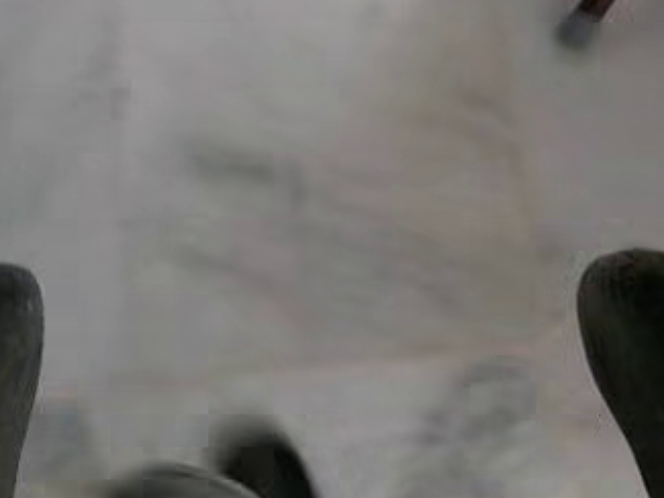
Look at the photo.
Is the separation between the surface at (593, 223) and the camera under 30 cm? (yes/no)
No.
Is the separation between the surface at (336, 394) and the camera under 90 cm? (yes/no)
Yes.
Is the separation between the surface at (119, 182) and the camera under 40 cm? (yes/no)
No.
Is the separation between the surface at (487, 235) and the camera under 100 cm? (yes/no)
Yes.
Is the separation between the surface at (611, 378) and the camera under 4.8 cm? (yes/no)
No.
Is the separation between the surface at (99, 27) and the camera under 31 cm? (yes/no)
No.
